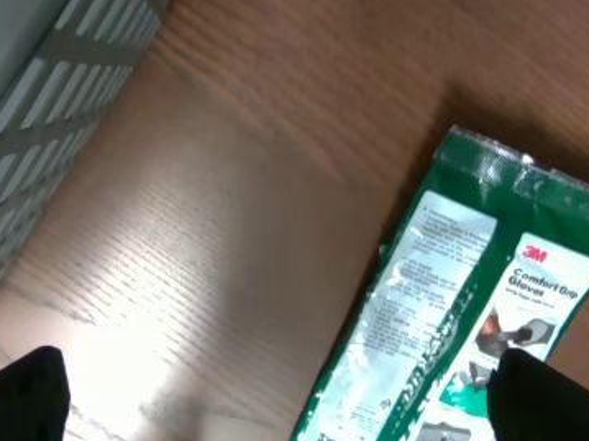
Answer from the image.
**Question:** How far ahead of the fingertips is the green package, measured along the gripper's pointing direction, in m? Leave out the unit.
**Answer:** 0.224

**Question:** Before grasping the green package, should you move the gripper right?
**Answer:** yes

